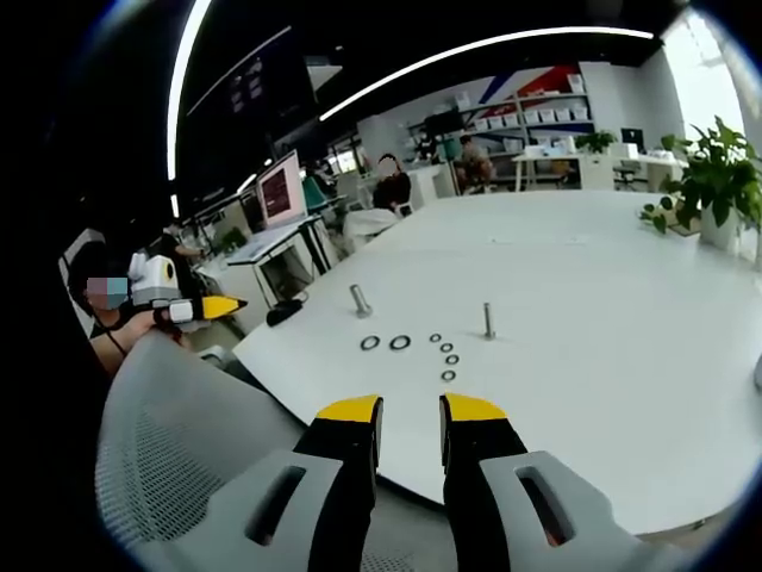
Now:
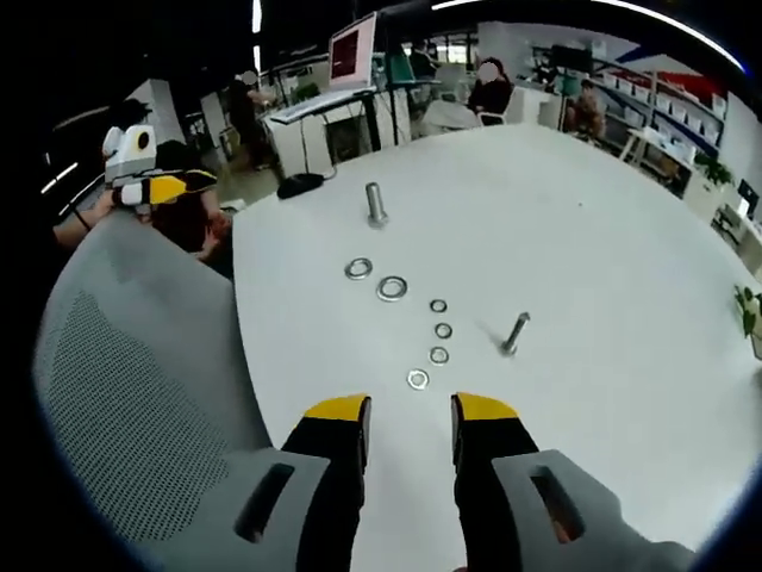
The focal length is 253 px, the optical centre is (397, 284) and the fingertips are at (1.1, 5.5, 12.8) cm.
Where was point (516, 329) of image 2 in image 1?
[487, 317]
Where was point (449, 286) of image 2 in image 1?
[436, 325]
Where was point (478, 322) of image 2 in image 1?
[465, 333]
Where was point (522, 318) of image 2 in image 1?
[486, 307]
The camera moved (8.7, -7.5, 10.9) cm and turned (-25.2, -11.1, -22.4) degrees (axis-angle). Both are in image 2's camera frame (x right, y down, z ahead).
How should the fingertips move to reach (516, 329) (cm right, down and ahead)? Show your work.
Same point in image 1: (487, 317)
Lens distortion: small
Without the rotation = (487, 317) rotated by (25.2, 11.1, 22.4) degrees = (548, 250)
Parallax in y = 250 − 329 = -79 px
Pixels from centre = 250 − 284 = -34 px
Depth = (focal length × move down − pixels from centre × move ahead) ÷ parallax = (253 × (-7.5) − (-34) × 10.9) ÷ (-79) = (-1897.5 − (-370.6)) ÷ (-79) = -1526.9 ÷ (-79) = 19.3 cm
Right of the camera ≈ 9.9 cm
Down from the camera ≈ 3.8 cm
Offset = (right, down, depth) − fingertips = (9.9, 3.8, 19.3) − (1.1, 5.5, 12.8) = (8.8, -1.7, 6.5) cm
Is that point where the fingertips would close? no
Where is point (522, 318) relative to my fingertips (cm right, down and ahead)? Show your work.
Same point in image 1: (486, 307)
Lens distortion: small
Without the rotation = (486, 307) rotated by (25.2, 11.1, 22.4) degrees = (554, 240)
Parallax in y = 240 − 318 = -78 px
Pixels from centre = 240 − 284 = -44 px
Depth = (focal length × move down − pixels from centre × move ahead) ÷ parallax = (253 × (-7.5) − (-44) × 10.9) ÷ (-78) = (-1897.5 − (-479.6)) ÷ (-78) = -1417.9 ÷ (-78) = 18.2 cm
Right of the camera ≈ 9.9 cm
Down from the camera ≈ 2.7 cm
Offset = (right, down, depth) − fingertips = (9.9, 2.7, 18.2) − (1.1, 5.5, 12.8) = (8.8, -2.8, 5.4) cm
Is that point where the fingertips would close? no
